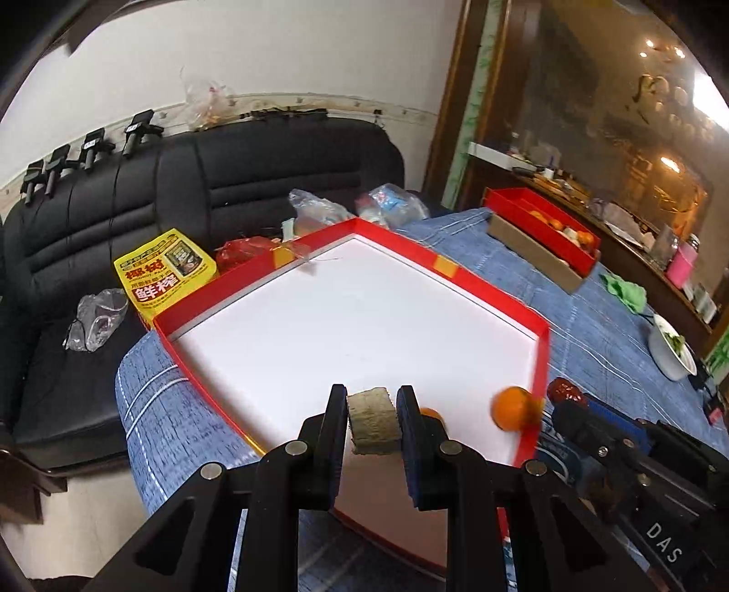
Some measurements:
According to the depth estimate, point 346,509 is 5.1 inches from the camera.
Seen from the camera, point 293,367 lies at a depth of 7.4 inches.
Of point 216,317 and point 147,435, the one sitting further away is point 216,317.
